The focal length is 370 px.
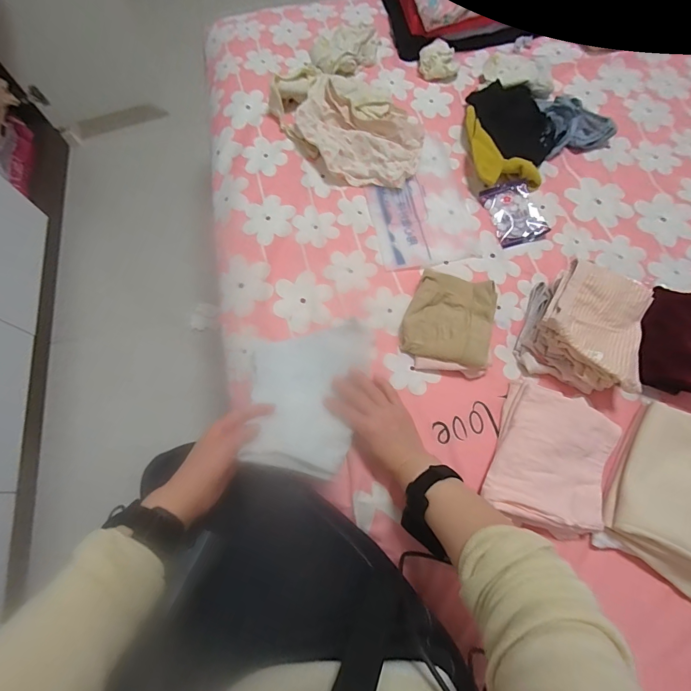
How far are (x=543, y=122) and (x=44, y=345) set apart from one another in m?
1.262

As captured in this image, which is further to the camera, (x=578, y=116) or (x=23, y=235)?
(x=23, y=235)

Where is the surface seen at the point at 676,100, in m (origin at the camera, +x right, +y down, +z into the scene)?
(0.590, -0.436, 0.665)

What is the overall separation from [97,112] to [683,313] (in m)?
1.687

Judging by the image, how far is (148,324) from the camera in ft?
3.658

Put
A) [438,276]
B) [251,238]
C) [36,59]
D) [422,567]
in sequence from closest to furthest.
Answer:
[422,567] → [438,276] → [251,238] → [36,59]

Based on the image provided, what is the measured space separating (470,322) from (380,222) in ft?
0.718

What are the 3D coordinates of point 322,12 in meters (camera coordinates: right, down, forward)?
(-0.047, -0.682, 0.764)

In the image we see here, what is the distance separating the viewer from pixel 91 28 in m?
1.095

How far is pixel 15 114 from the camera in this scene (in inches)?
43.21

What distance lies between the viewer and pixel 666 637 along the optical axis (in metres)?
0.428

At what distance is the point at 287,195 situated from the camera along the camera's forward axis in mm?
620

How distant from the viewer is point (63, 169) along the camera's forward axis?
48.97 inches

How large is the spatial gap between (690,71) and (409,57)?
0.508 meters

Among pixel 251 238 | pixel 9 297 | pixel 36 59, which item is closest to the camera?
pixel 251 238

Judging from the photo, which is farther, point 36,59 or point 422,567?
point 36,59

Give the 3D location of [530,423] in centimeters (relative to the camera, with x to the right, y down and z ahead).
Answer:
(23.7, 10.0, 47.9)

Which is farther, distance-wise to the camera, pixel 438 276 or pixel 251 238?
pixel 251 238

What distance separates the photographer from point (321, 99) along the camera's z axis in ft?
2.108

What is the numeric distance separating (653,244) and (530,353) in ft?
0.948

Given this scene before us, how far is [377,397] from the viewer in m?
0.467

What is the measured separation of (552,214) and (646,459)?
381mm

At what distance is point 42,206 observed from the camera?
3.767 feet
